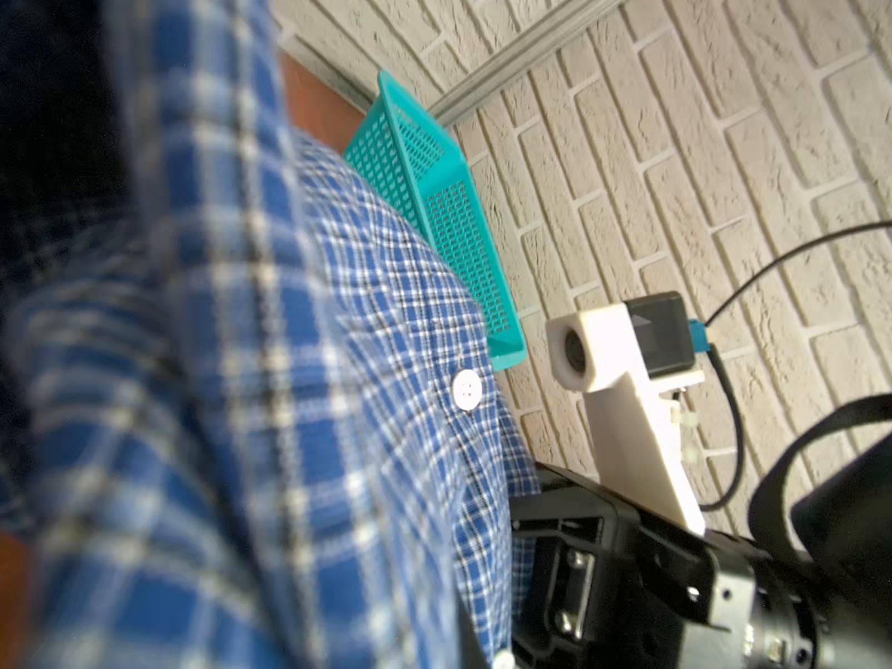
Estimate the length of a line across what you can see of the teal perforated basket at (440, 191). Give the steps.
True span ≈ 34.5 cm
Edge pixels: (370, 107), (519, 320)
Span in the image = √((519 − 370)² + (320 − 107)²) = 260 px
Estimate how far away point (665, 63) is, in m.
0.544
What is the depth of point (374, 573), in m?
0.054
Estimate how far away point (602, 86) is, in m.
0.582
